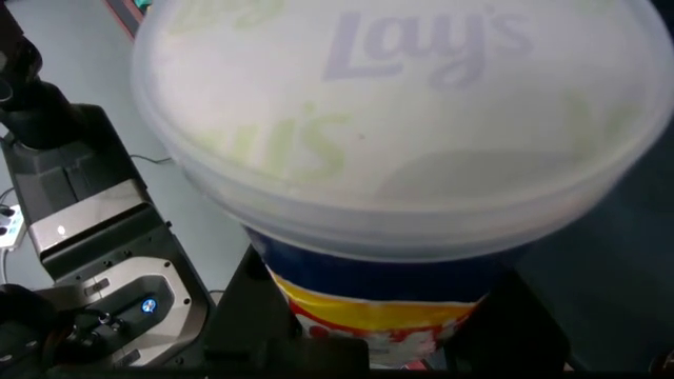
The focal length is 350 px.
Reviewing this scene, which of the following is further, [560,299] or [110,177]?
[110,177]

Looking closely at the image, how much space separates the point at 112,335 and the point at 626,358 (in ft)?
1.524

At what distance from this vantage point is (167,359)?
1.263ft

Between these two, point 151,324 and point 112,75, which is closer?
point 151,324

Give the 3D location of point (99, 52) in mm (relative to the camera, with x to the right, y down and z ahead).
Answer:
(-1225, -725, 1791)

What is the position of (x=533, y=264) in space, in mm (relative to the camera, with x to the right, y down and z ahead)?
(135, 50, 234)

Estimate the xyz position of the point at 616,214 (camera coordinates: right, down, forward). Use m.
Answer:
(0.209, 0.017, 0.256)

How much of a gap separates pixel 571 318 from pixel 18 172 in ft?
2.158

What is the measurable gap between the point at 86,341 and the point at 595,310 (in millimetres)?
471

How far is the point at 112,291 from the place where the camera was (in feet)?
1.339

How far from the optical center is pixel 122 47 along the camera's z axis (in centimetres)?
179.0

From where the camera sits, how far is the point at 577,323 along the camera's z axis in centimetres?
21.4

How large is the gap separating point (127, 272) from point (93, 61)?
183.3 centimetres

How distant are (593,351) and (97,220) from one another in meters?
0.525

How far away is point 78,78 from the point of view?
1.728 meters

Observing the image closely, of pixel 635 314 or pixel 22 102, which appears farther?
pixel 22 102

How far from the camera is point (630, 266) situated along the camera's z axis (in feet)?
0.764

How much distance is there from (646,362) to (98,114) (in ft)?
2.303

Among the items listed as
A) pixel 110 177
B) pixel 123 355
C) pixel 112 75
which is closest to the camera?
pixel 123 355

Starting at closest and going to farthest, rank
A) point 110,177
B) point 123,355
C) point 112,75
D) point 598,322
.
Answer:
1. point 598,322
2. point 123,355
3. point 110,177
4. point 112,75

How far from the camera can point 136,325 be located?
39.5 centimetres

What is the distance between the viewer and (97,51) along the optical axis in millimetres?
1797

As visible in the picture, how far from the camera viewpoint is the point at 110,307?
39.8 cm
